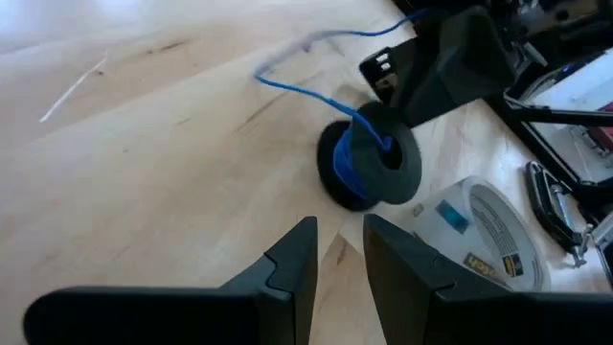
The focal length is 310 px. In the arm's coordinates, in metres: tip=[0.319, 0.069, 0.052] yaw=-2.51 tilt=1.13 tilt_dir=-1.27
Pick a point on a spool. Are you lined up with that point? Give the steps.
Spool: pixel (369, 164)
Where the gripper would land if it went straight down: (255, 283)
Error right in the image ≈ 0.051 m
Error up in the image ≈ 0.073 m
Image right, in the arm's axes = (cos(yaw), sin(yaw)) = (cos(-2.51), sin(-2.51)) = (-0.807, -0.590)
Image up, in the arm's axes = (-sin(yaw), cos(yaw)) = (0.590, -0.807)
Move = error right × image right + error up × image up = 0.051 × (-0.807, -0.590) + 0.073 × (0.590, -0.807) = (0.002, -0.089) m
Goal = tip + move = (0.319, 0.069) + (0.002, -0.089) = (0.321, -0.020) m
Length of the move = √(0.002² + (-0.089)²) = 0.089 m
Lined up (within 0.02 m)? 0.089 ≥ 0.02, so no
